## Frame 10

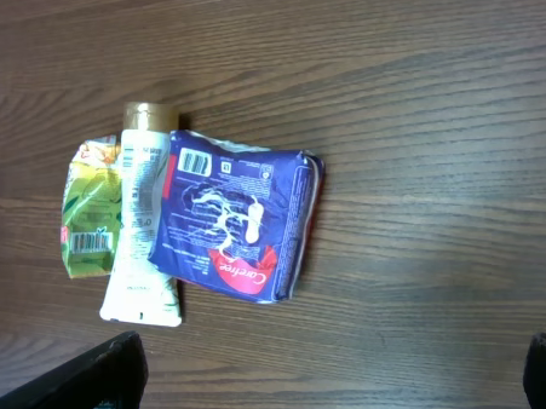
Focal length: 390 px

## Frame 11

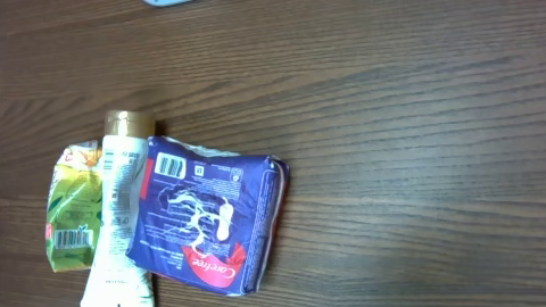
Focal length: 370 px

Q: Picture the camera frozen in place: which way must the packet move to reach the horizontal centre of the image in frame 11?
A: Right.
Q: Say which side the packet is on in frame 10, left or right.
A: Left.
